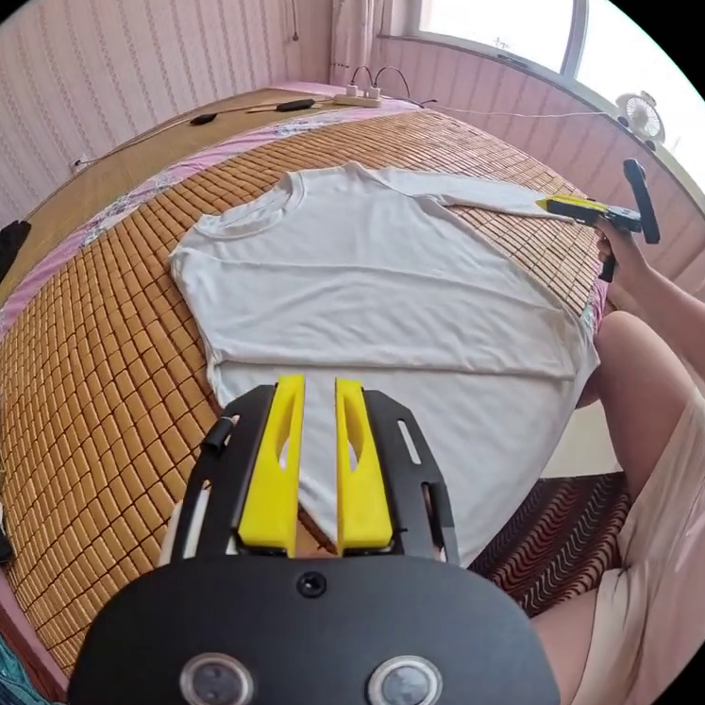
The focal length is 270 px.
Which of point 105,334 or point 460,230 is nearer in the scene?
point 105,334

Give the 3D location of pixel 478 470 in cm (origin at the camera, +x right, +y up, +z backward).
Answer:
(14.0, -12.3, -25.5)

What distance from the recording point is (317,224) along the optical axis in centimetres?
40.7

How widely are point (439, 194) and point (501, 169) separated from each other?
15.93 inches

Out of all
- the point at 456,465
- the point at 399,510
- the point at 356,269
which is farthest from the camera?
the point at 356,269

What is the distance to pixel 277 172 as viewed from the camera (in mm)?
502

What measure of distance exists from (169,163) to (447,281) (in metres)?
0.864

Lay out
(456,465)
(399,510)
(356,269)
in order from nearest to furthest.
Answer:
(399,510), (456,465), (356,269)

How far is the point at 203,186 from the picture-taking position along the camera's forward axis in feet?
1.576

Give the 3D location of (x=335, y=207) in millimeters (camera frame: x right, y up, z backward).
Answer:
(-24, 256, -432)

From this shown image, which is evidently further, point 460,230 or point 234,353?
point 460,230

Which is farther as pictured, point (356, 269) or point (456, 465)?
point (356, 269)

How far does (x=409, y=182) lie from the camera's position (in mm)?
491

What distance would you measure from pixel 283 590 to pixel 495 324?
14.92 inches

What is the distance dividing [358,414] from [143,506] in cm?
28.7

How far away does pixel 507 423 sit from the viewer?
282mm

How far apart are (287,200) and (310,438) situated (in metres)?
0.413

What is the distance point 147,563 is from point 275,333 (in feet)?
1.016

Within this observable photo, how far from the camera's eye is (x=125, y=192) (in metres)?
0.514

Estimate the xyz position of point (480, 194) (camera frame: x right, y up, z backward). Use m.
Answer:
(0.291, 0.351, -0.505)

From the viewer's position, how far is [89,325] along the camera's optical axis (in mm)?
300

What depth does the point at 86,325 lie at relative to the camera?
0.299 m

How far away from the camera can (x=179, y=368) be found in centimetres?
28.2
